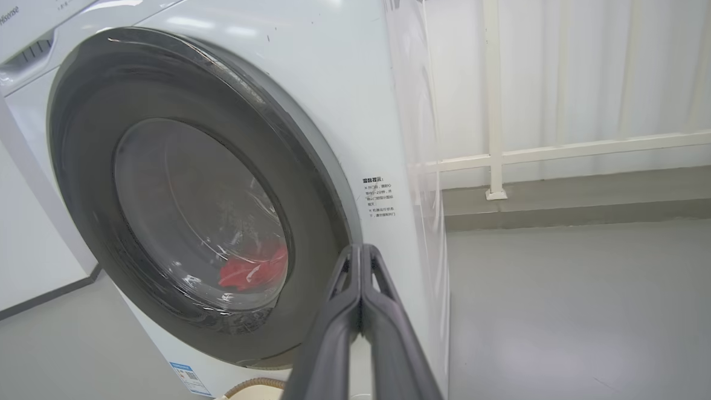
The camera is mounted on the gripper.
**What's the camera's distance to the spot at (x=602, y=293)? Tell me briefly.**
Around 68.3 centimetres.

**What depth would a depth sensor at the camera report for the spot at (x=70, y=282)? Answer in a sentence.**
It's 133.0 centimetres away.

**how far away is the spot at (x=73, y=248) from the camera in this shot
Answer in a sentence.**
It's roughly 134.0 centimetres from the lens.

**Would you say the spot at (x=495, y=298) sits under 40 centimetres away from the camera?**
No.

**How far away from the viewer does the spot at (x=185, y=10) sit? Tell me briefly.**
Looks like 27.8 centimetres.

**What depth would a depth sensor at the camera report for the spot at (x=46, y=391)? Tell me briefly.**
78.7 centimetres.

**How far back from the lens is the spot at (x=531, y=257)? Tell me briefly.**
About 84.6 centimetres from the camera.

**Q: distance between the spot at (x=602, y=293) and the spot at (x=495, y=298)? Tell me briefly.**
Straight line: 23.6 centimetres.

